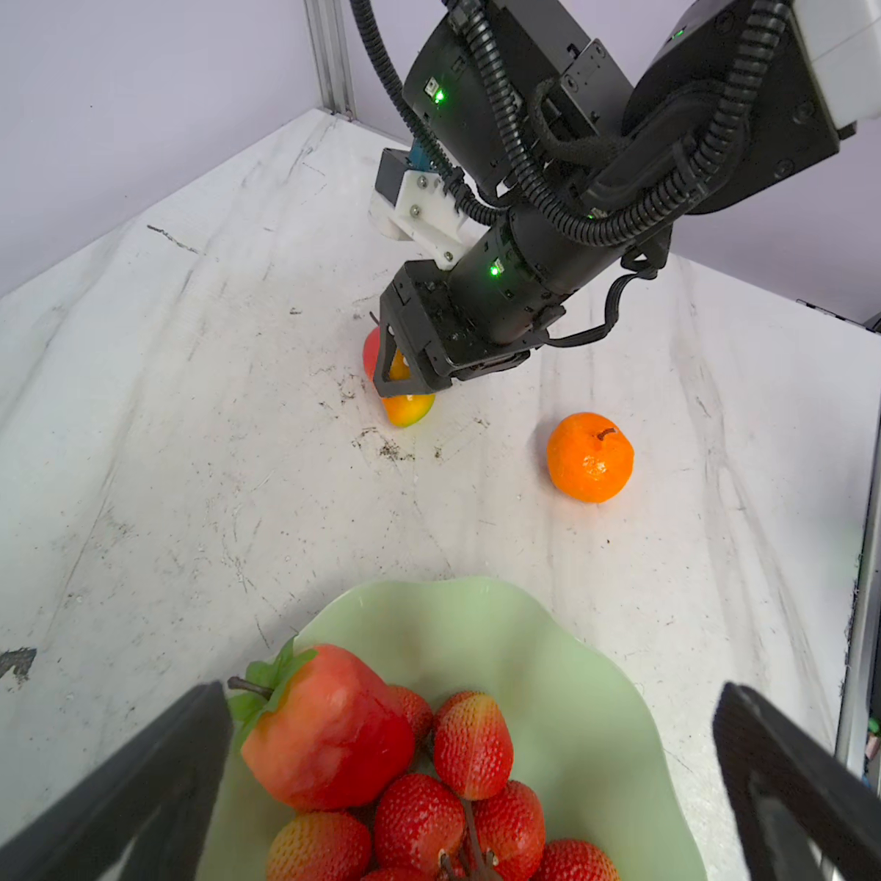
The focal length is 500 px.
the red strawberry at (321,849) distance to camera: 19 cm
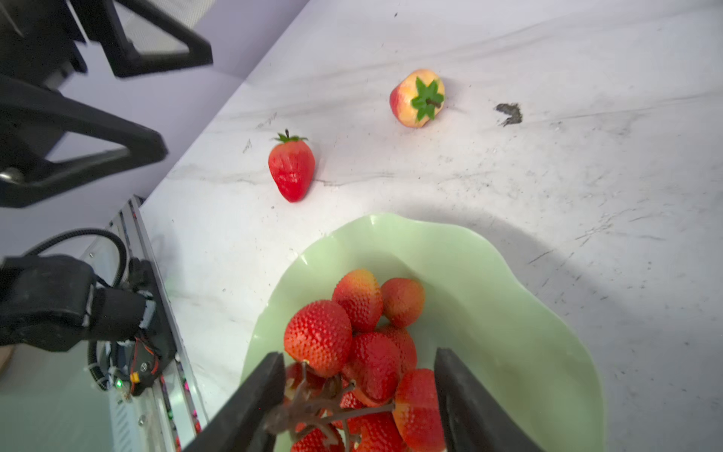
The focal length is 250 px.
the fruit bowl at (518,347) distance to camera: 15 cm
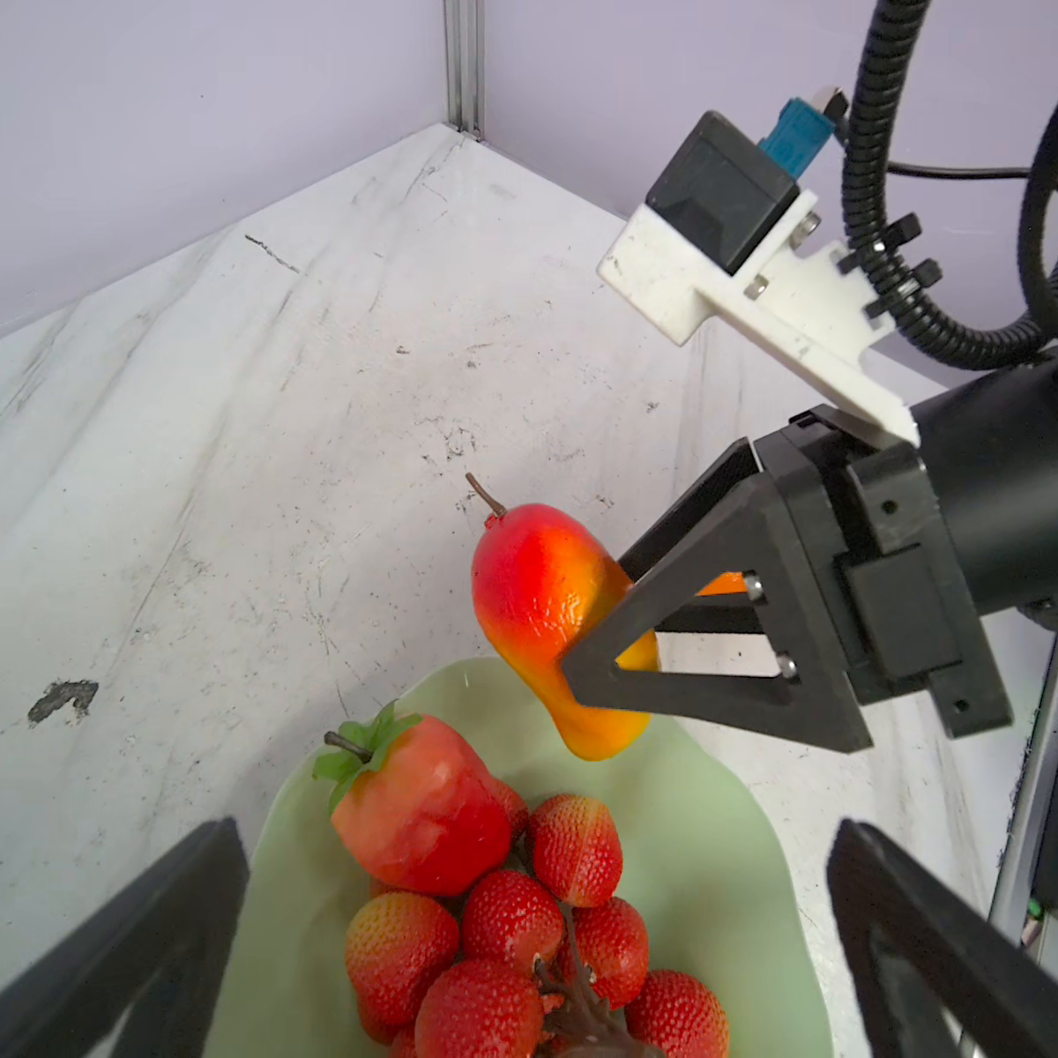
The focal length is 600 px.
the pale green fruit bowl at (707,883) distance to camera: 26 cm
